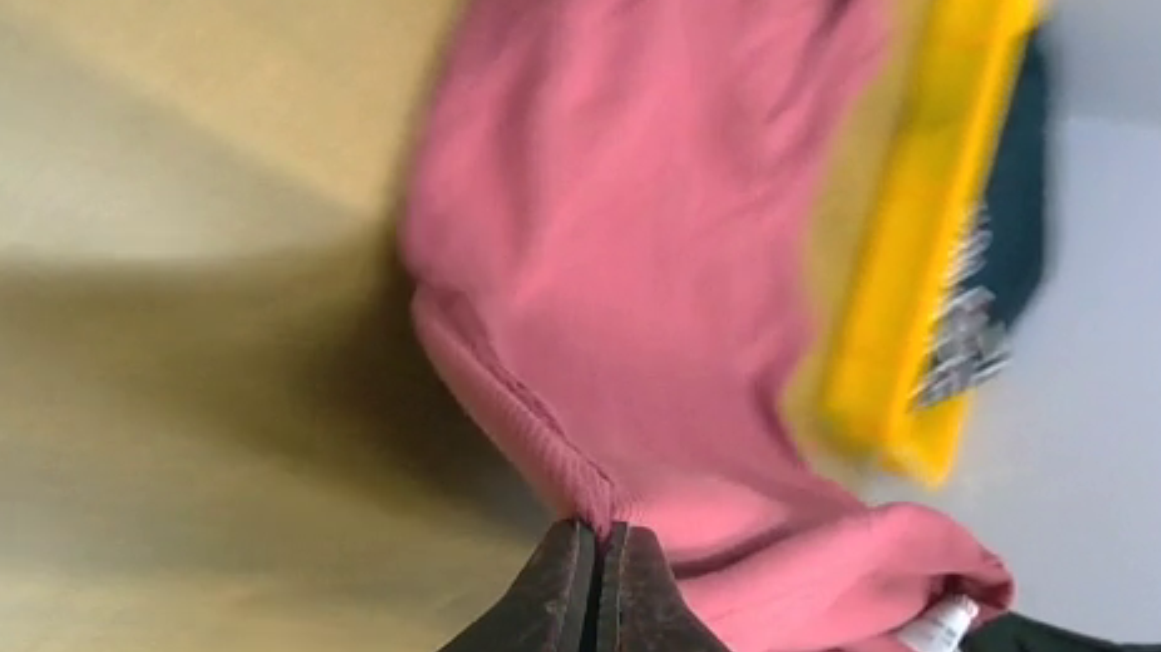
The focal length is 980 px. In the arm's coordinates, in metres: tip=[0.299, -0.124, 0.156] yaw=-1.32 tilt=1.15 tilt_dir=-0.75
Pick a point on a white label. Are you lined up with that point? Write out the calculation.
White label: pixel (934, 635)
Spot straight below the gripper: (44, 403)
Gap right in the picture ≈ 0.287 m
Gap up in the picture ≈ -0.181 m
Picture right, in the arm's axes = (cos(yaw), sin(yaw)) = (cos(-1.32), sin(-1.32)) = (0.248, -0.969)
Picture up, in the arm's axes = (-sin(yaw), cos(yaw)) = (0.969, 0.248)
Move = gap right · picture right + gap up · picture up = 0.287 · (0.248, -0.969) + (-0.181) · (0.969, 0.248) = (-0.104, -0.323) m
Target = tip + move = (0.299, -0.124) + (-0.104, -0.323) = (0.195, -0.447) m
Distance to move = √((-0.104)² + (-0.323)²) = 0.339 m
Lined up (within 0.02 m)? 0.339 ≥ 0.02, so no
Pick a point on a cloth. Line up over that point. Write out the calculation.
Cloth: pixel (645, 89)
Spot straight below the gripper: (44, 403)
Gap right in the picture ≈ 0.248 m
Gap up in the picture ≈ 0.056 m
Picture right, in the arm's axes = (cos(yaw), sin(yaw)) = (cos(-1.32), sin(-1.32)) = (0.248, -0.969)
Picture up, in the arm's axes = (-sin(yaw), cos(yaw)) = (0.969, 0.248)
Move = gap right · picture right + gap up · picture up = 0.248 · (0.248, -0.969) + 0.056 · (0.969, 0.248) = (0.116, -0.226) m
Target = tip + move = (0.299, -0.124) + (0.116, -0.226) = (0.415, -0.350) m
Distance to move = √(0.116² + (-0.226)²) = 0.254 m
Lined up before moving (within 0.02 m)? 0.254 ≥ 0.02, so no
